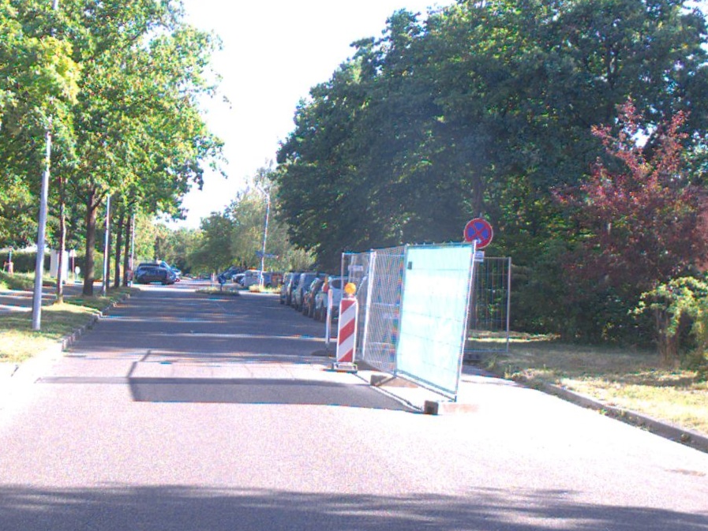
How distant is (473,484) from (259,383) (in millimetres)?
8174

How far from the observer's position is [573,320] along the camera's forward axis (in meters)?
31.3

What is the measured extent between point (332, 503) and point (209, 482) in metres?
1.15

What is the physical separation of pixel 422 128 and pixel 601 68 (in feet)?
18.1

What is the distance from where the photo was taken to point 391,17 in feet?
122

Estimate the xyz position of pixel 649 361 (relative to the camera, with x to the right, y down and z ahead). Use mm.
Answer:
(5770, 1805, 25798)

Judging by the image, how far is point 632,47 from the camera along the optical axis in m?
34.1

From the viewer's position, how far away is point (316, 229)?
7080 centimetres

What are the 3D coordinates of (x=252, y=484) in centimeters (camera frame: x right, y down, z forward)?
(-75, 155, 946)

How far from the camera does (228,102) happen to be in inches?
2202

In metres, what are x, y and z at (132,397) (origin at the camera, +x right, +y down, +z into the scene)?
(-2.75, 1.57, 15.71)

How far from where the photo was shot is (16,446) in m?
11.2

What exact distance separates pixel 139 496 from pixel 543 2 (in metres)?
28.1

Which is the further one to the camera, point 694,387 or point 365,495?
point 694,387

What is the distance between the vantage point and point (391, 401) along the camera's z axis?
53.2 ft

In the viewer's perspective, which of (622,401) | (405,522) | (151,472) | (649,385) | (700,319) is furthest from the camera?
(700,319)

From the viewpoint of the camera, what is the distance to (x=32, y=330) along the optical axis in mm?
26761

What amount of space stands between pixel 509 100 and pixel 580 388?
1732 cm

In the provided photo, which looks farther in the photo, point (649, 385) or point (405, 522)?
point (649, 385)

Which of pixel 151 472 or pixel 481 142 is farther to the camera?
pixel 481 142

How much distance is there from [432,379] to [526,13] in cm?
2009

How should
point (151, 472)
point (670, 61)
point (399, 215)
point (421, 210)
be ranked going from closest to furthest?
point (151, 472)
point (670, 61)
point (421, 210)
point (399, 215)

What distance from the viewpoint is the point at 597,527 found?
8.48 m
